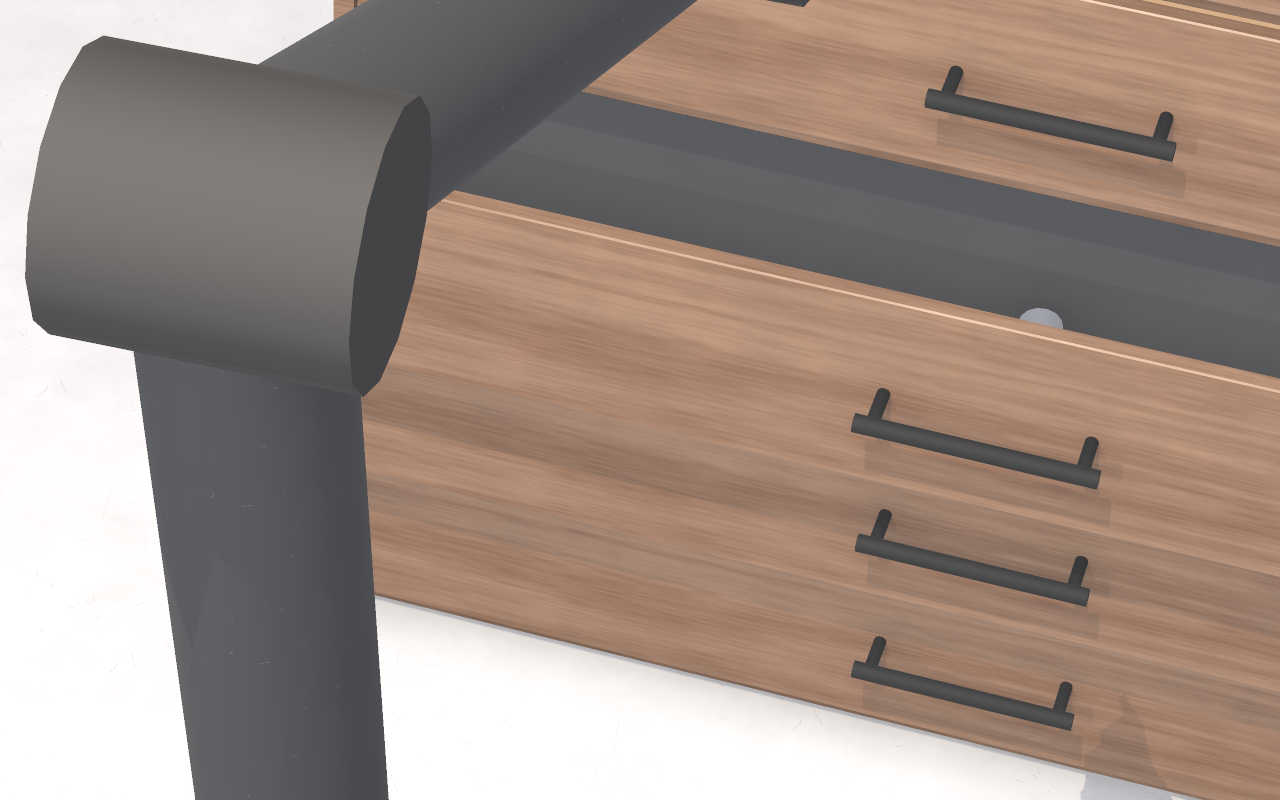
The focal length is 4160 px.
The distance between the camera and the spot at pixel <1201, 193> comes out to 7.6 feet.
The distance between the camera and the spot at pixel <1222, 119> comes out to 7.5 feet.
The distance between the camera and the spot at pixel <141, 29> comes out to 10.5 feet.
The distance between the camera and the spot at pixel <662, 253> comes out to 7.6 feet.
